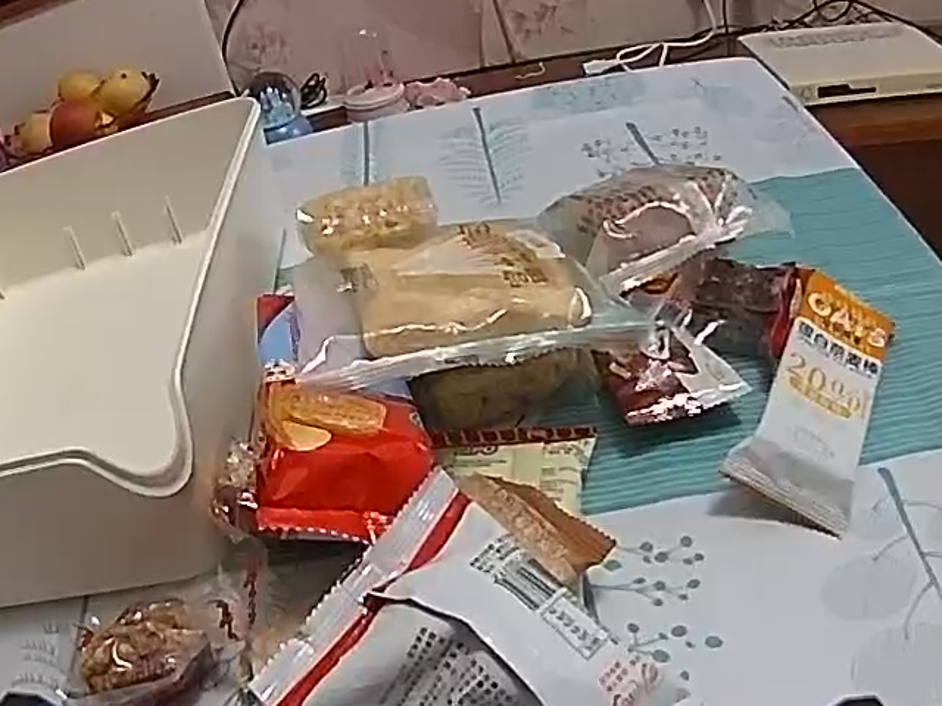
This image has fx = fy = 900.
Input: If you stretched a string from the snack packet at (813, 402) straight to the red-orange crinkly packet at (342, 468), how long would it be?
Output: ~7.1 in
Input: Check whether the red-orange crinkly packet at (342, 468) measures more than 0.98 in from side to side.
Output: Yep
